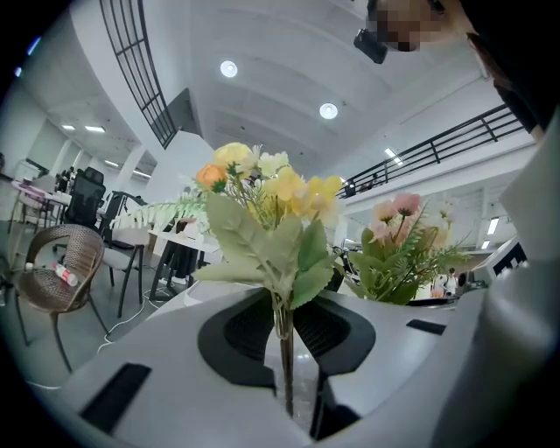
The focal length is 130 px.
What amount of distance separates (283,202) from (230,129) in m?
6.206

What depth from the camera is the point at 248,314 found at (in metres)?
0.070

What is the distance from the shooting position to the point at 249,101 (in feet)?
11.081

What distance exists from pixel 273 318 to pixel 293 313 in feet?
0.057

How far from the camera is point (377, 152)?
12.454ft

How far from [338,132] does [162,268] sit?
543.9cm

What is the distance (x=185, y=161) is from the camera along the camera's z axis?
9.459 feet

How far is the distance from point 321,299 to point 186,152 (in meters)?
4.327

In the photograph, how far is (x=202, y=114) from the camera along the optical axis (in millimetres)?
3447

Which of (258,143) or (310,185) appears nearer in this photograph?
(310,185)

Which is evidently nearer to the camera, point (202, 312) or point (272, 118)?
point (202, 312)

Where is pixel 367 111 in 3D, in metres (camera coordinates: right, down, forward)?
(2.513, -3.253, 2.754)

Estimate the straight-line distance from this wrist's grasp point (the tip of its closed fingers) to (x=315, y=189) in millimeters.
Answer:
86

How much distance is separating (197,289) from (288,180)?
14.95 inches

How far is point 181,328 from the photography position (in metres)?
0.045

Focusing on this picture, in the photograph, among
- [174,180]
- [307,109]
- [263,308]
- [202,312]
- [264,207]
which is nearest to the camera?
[202,312]

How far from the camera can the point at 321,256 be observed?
0.099 m

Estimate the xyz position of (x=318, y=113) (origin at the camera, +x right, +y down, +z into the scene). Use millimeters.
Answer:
(1165, -3431, 3354)

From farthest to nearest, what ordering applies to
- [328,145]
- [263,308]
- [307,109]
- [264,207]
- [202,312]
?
1. [328,145]
2. [307,109]
3. [264,207]
4. [263,308]
5. [202,312]

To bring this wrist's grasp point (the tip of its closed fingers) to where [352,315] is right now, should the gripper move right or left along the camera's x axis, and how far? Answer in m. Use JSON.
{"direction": "right", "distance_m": 0.032}

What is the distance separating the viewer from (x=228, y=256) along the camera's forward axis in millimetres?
91

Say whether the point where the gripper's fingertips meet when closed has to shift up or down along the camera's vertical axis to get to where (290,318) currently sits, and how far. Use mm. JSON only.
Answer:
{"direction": "down", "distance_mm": 25}

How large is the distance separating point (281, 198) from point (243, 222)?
38 mm

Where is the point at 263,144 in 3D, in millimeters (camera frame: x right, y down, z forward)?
(-712, -3303, 5083)

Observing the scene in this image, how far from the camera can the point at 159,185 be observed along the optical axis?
2597 mm

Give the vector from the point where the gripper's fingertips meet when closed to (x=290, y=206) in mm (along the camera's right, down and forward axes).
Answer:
(1, -67, 1)
